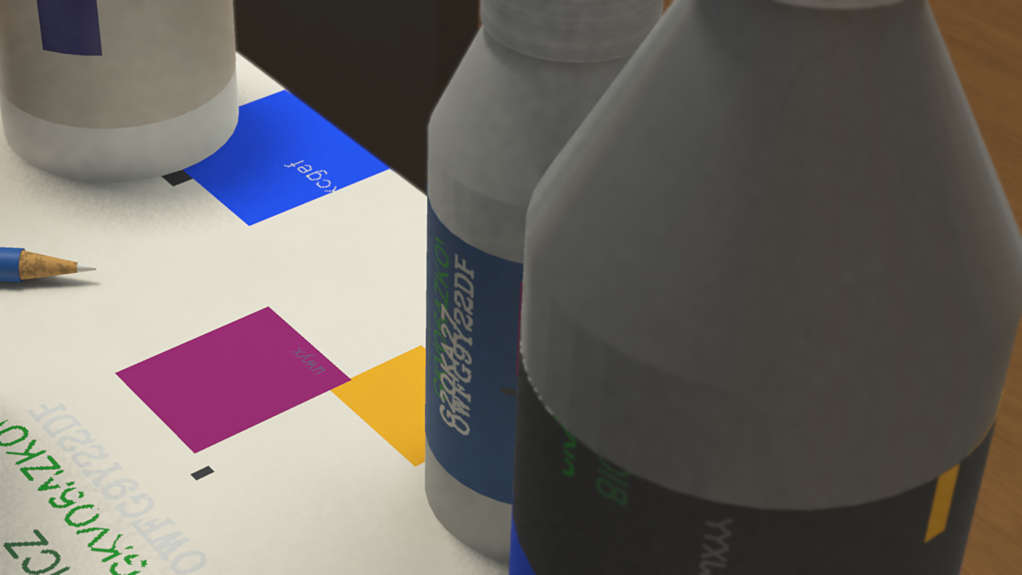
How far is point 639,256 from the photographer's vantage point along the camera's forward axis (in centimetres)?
22.7

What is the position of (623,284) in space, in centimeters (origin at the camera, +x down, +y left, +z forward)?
(0.0, -1.3, 22.8)

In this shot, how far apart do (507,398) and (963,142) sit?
135 mm

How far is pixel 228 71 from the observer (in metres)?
0.47

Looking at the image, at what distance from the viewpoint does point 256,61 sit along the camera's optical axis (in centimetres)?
157.6

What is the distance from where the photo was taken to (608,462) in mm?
239

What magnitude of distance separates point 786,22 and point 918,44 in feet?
0.06

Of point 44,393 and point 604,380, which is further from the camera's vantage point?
point 44,393

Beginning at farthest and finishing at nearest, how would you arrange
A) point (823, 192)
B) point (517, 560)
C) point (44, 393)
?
1. point (44, 393)
2. point (517, 560)
3. point (823, 192)

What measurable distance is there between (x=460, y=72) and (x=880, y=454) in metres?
0.13

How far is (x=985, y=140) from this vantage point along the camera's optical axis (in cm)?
207.8

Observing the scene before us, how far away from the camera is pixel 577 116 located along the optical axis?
0.32 meters

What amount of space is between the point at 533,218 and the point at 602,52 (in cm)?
7.5

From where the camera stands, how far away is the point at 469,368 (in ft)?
1.14

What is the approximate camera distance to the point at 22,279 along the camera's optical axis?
1.421ft

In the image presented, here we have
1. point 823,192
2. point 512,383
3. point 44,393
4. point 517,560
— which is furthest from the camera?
point 44,393

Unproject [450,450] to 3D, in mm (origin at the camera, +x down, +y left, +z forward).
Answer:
(30, 11, 365)

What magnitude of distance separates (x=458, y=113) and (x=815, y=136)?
0.12 metres

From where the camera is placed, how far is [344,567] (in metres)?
0.37

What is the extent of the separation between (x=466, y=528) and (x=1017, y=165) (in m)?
1.76

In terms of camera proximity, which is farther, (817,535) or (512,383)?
(512,383)

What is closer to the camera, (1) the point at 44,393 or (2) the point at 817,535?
(2) the point at 817,535

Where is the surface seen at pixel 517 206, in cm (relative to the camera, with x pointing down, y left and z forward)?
(-1.3, -0.1, 32.3)
